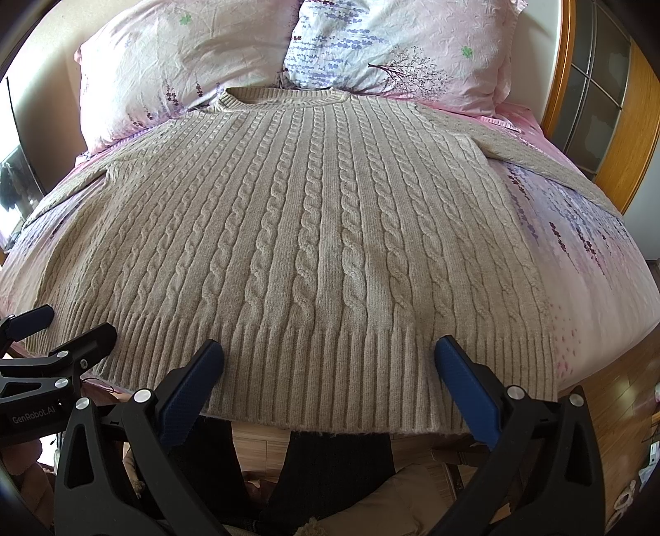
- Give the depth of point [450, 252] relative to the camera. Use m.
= 0.15
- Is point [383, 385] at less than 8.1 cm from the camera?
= no
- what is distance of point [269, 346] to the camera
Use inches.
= 4
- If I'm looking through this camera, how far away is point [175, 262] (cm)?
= 14
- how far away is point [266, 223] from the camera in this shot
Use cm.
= 16
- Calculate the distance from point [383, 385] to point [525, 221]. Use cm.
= 20
